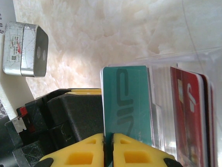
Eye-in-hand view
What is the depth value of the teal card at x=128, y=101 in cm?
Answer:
Looks like 9.6 centimetres.
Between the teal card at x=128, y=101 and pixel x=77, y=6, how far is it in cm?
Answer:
Best guess: 20.8 centimetres.
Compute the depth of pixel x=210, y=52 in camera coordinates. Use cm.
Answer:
Roughly 12.1 centimetres.
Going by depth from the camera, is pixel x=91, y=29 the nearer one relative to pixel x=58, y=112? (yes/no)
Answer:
no
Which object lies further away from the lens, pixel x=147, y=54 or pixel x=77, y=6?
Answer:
Probably pixel x=77, y=6.
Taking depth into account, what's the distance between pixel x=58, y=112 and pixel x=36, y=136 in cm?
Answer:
I'd say 2.2 centimetres.
